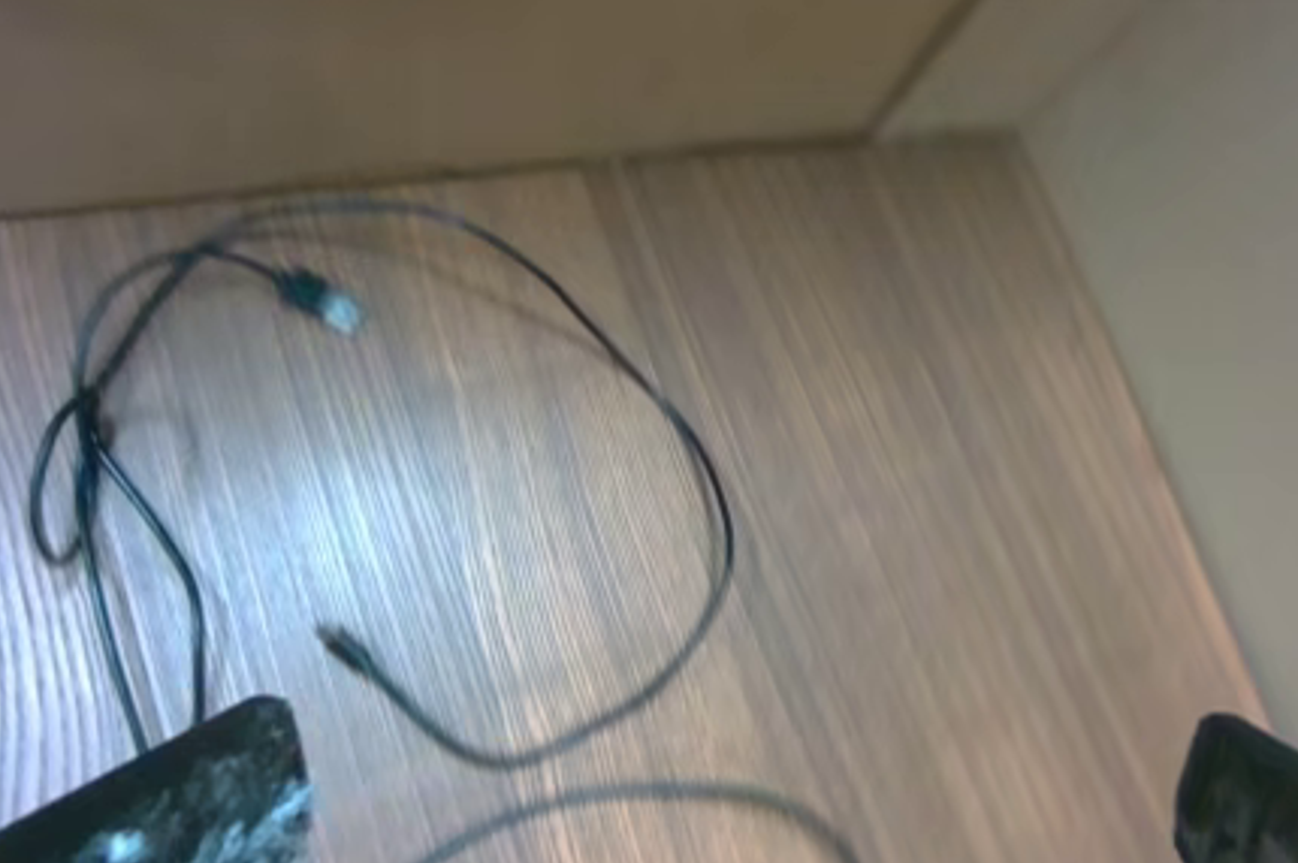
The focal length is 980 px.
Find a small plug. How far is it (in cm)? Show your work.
Position in the image: (309, 291)
Opposite edges: (284, 278), (360, 321)
Span in pixels = sqrt((360 - 284)**2 + (321 - 278)**2) = 87 px
Physical span ~ 3.6 cm
Depth = focal length * physical span / span in pixels = 980 * 3.6 / 87 = 40.6 cm
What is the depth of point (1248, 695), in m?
0.525
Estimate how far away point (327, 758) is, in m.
0.361
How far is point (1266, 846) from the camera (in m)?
0.081
